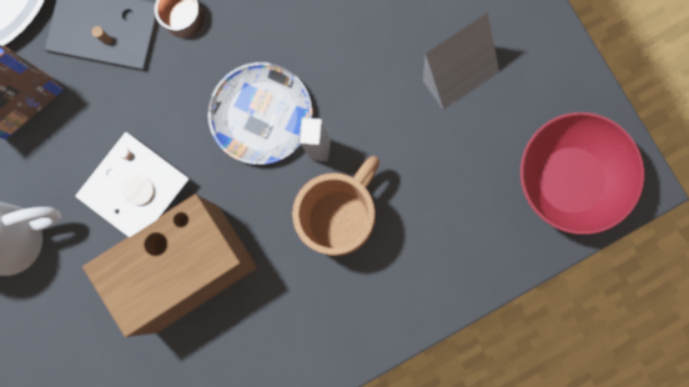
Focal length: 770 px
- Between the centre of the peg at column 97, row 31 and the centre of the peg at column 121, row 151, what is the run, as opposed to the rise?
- Approximately 0.118 m
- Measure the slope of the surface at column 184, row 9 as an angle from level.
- Approximately 0°
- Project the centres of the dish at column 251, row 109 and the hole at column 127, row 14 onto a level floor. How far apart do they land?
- Approximately 0.164 m
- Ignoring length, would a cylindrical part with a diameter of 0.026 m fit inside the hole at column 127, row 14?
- No
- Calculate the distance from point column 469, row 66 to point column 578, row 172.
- Approximately 0.144 m
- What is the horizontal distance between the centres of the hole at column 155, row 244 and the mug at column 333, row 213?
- Approximately 0.151 m
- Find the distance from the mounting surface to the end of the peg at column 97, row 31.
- Approximately 0.023 m
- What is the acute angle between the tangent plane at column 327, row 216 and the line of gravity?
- Approximately 90°
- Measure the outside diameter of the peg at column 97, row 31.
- Approximately 0.010 m
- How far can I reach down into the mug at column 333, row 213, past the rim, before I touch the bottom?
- Approximately 0.053 m
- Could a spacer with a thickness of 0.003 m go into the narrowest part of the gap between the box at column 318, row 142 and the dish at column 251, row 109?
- Yes
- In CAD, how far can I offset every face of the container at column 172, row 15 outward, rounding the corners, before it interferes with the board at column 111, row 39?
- Approximately 0.005 m
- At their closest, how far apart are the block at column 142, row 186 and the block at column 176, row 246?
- Approximately 0.006 m
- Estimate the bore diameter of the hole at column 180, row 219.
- Approximately 0.014 m
